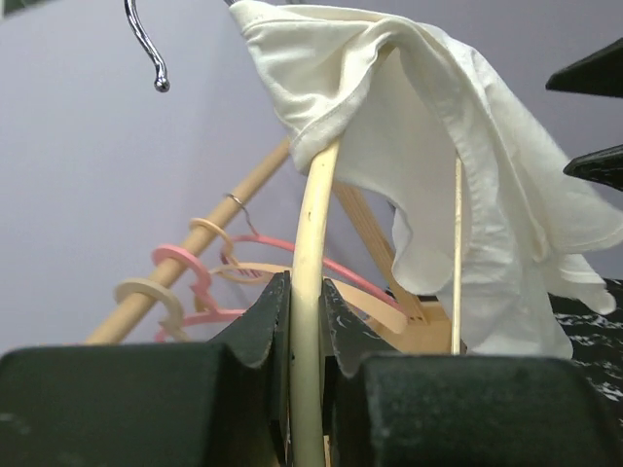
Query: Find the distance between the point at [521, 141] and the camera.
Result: Looks like 26.2 cm.
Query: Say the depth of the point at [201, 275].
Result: Approximately 45.4 cm.
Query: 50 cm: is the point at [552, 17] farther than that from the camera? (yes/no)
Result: Yes.
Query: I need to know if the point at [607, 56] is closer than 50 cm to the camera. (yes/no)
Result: Yes.
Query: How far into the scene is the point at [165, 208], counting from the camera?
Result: I'd say 70.5 cm.
